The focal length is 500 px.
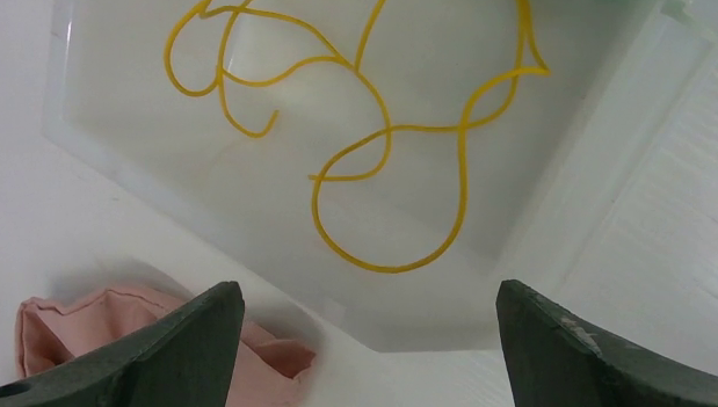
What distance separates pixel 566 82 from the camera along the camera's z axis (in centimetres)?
17.2

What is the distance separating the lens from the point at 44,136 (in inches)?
11.83

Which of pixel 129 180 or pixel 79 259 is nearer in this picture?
pixel 129 180

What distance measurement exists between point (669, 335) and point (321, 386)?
0.156m

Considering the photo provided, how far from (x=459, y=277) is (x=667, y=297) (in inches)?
2.95

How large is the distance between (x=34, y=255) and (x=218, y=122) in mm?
188

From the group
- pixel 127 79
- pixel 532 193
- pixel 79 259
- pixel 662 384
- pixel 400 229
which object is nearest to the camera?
pixel 662 384

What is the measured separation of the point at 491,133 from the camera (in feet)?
0.610

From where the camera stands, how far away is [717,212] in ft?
0.522

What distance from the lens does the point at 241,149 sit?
23.7 centimetres

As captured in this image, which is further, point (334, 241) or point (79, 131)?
point (79, 131)

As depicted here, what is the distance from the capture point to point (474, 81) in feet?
0.605

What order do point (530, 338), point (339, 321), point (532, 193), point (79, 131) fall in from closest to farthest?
1. point (530, 338)
2. point (532, 193)
3. point (339, 321)
4. point (79, 131)

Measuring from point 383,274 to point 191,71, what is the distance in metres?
0.130

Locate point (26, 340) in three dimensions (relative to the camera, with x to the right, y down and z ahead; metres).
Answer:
(-0.202, 0.083, 0.305)

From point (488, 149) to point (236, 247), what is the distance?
0.444ft

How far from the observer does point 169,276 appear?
0.915ft

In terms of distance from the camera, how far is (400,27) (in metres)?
0.192

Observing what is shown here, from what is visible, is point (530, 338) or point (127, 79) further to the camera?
point (127, 79)

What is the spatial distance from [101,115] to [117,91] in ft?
0.065

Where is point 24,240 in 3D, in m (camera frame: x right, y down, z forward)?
(-0.219, 0.025, 0.333)

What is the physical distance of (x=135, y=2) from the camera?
248 mm

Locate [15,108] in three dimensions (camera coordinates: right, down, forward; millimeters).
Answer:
(-205, -57, 307)
